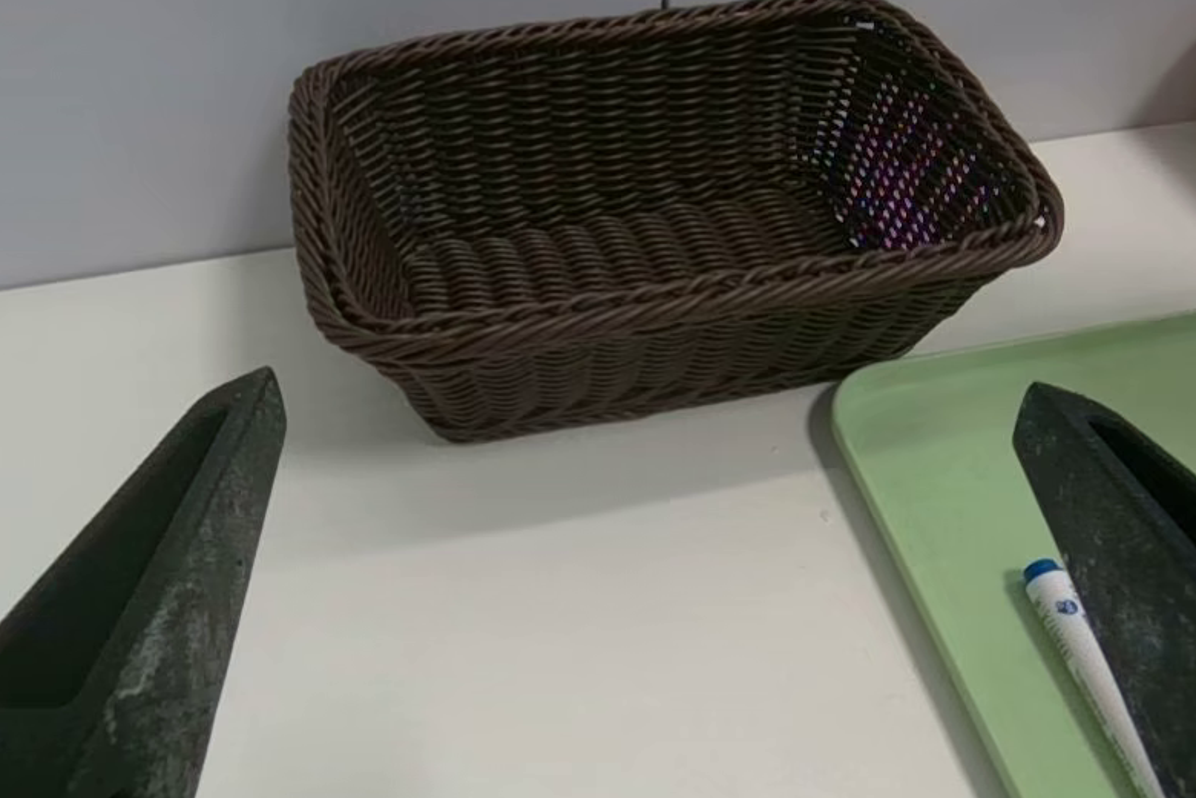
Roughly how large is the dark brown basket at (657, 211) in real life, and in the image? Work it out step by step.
Actual span: about 29.8 cm
Edges: (300, 262), (1029, 151)
Apparent span = sqrt((1029 - 300)^2 + (262 - 151)^2) = 737 px
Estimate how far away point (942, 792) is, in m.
0.34
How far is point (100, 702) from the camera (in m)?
0.07
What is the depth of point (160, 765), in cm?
8.5
